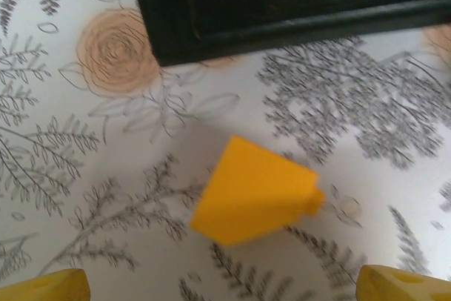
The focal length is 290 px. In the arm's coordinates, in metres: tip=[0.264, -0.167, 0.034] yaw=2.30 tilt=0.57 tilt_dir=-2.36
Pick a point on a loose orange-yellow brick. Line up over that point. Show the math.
Loose orange-yellow brick: pixel (255, 190)
Where the gripper would land: (223, 266)
Offset right in the picture ≈ 0.010 m
Offset up in the picture ≈ 0.028 m
Picture right, in the arm's axes = (cos(yaw), sin(yaw)) = (cos(2.30), sin(2.30)) = (-0.666, 0.746)
Picture up, in the arm's axes = (-sin(yaw), cos(yaw)) = (-0.746, -0.666)
Move = offset right · picture right + offset up · picture up = 0.010 · (-0.666, 0.746) + 0.028 · (-0.746, -0.666) = (-0.028, -0.011) m
New position = tip + move = (0.264, -0.167) + (-0.028, -0.011) = (0.236, -0.178) m
Distance to move = √((-0.028)² + (-0.011)²) = 0.030 m
Lined up before moving (within 0.02 m)? 0.030 ≥ 0.02, so no
